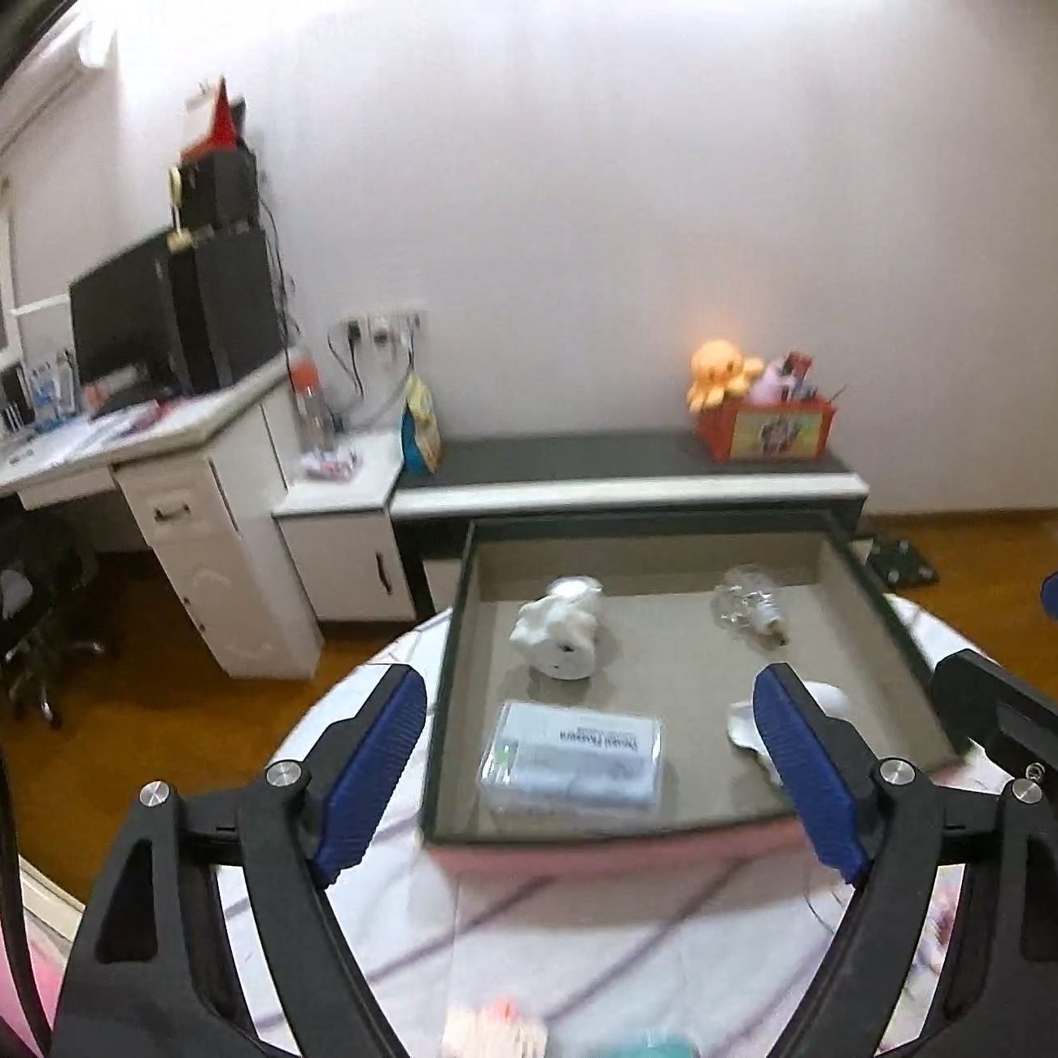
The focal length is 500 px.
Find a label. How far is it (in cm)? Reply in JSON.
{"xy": [596, 727], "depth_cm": 24.0}
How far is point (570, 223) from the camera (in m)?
1.043
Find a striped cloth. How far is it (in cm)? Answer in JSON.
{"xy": [557, 937], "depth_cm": 17.7}
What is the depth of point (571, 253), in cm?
108.8
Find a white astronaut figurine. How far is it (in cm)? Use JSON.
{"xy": [561, 631], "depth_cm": 28.5}
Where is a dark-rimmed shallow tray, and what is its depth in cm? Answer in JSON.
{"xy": [455, 655], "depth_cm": 26.7}
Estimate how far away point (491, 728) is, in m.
0.267
